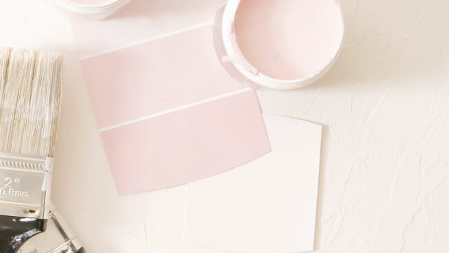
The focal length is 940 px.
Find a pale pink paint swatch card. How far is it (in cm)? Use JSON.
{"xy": [169, 83], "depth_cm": 61.7}
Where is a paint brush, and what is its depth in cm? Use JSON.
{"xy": [8, 195], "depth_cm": 57.5}
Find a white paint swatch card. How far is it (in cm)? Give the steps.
Position in the image: (262, 196)
Edge pixels: (200, 245), (321, 138)
Apparent span = √((321 − 200)² + (245 − 138)²) = 162 px
Real span ≈ 10.7 cm
Distance from the camera = focal length × real span / apparent span = 940 × 10.7 / 162 = 62.1 cm
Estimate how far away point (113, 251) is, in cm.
62.2
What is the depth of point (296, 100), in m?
0.625
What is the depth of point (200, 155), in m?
0.619
